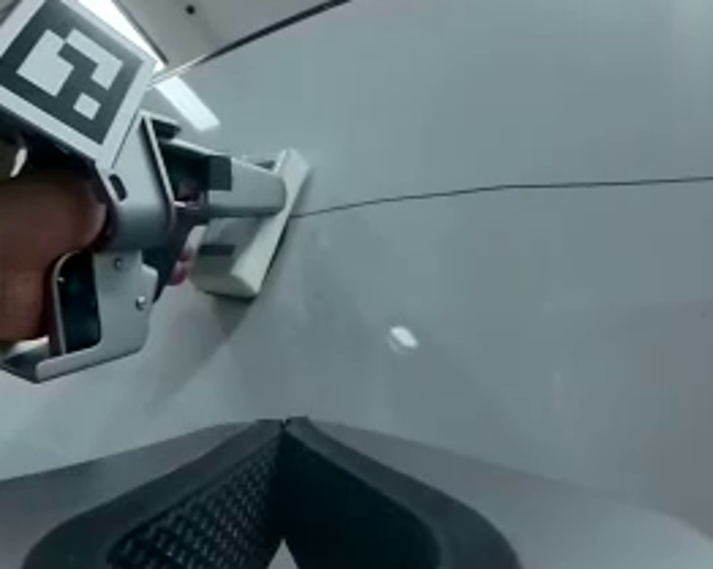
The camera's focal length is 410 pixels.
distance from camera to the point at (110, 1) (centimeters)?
147.3 centimeters.

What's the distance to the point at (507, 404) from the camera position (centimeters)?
18.7 centimeters.

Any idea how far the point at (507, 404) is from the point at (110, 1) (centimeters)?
228.8 centimeters.

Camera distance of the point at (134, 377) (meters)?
0.294 meters.

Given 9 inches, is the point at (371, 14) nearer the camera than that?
No.

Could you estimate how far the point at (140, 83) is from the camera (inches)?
5.6 inches.

